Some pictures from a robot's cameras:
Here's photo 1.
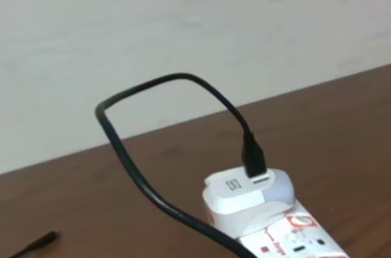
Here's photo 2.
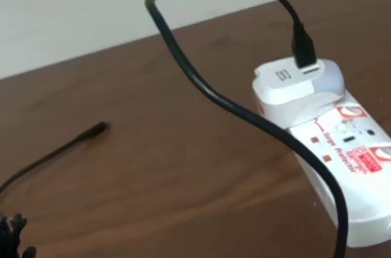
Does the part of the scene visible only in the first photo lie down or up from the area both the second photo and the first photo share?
up
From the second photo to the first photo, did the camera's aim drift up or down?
up
